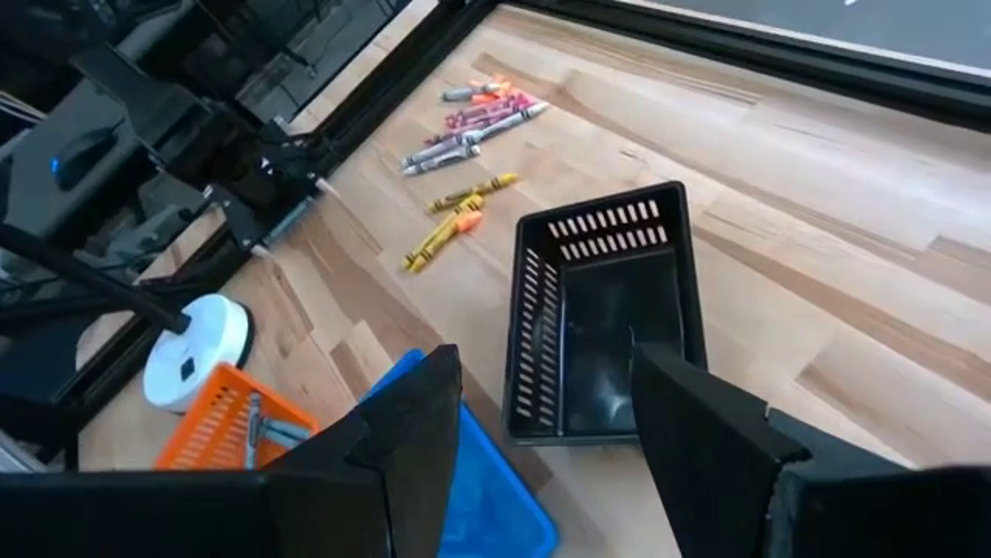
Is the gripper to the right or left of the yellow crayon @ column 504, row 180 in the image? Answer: right
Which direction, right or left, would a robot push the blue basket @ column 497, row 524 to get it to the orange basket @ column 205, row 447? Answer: left
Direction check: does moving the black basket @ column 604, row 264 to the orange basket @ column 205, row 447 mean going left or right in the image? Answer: left
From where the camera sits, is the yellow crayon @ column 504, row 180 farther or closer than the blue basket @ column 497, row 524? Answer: farther
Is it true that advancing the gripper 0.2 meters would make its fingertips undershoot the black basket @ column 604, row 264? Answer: yes
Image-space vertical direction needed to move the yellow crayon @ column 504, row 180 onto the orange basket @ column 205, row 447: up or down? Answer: down
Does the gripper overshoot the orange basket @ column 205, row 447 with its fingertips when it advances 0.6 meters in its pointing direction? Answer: yes
